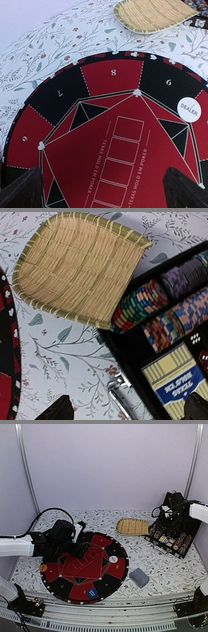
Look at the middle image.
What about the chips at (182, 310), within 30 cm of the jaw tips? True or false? true
